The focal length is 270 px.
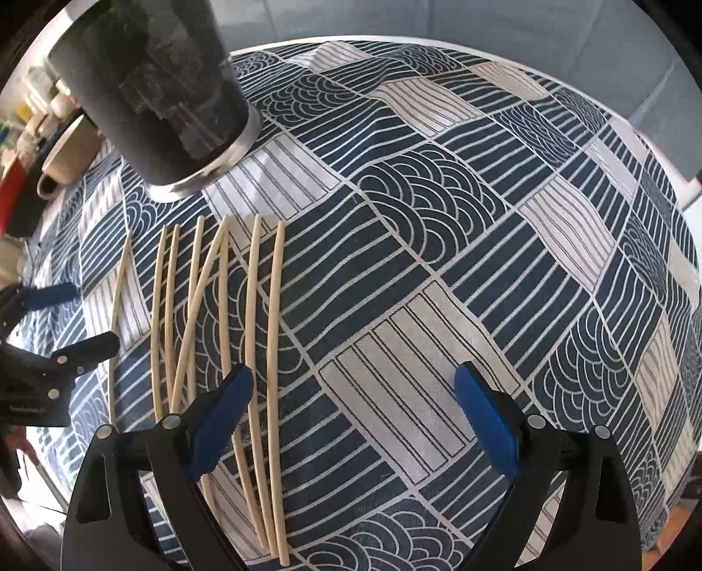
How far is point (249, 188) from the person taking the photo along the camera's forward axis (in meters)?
0.16

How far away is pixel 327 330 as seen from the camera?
0.413 ft

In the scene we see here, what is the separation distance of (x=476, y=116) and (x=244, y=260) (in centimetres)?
20.8

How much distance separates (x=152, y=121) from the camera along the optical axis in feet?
0.33

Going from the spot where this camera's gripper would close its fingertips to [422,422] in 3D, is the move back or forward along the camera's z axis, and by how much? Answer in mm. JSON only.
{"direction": "back", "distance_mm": 20}

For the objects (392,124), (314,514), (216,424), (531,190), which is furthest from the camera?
(392,124)

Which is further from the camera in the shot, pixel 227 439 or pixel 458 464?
pixel 458 464

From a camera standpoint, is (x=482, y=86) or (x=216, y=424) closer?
(x=216, y=424)

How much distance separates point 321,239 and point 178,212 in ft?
0.37

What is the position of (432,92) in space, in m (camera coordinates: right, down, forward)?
(0.072, -0.174, 0.180)

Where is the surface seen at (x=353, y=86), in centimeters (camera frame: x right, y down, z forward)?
(0.3, -18.0, 18.7)

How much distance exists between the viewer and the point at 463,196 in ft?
0.47

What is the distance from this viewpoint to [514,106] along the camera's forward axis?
175mm

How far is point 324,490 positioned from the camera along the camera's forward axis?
102mm

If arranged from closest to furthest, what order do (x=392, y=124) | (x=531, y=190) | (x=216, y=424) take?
(x=216, y=424), (x=531, y=190), (x=392, y=124)

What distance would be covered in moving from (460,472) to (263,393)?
0.336ft

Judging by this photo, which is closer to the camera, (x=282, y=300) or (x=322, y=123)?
(x=282, y=300)

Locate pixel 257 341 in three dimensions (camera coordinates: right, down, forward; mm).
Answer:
(-46, 24, 127)

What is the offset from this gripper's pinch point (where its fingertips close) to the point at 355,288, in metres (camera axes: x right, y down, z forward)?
(0.002, -0.038, 0.002)

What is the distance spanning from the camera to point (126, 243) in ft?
0.50

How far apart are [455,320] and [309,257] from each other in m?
0.08

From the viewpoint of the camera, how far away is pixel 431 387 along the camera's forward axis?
114 mm

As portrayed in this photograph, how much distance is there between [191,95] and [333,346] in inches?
6.49

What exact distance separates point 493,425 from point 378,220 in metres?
0.11

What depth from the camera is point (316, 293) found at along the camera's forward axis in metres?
0.13

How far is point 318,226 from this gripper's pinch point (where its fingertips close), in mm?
75

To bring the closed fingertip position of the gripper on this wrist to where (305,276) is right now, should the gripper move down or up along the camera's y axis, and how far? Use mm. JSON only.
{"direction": "up", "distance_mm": 44}
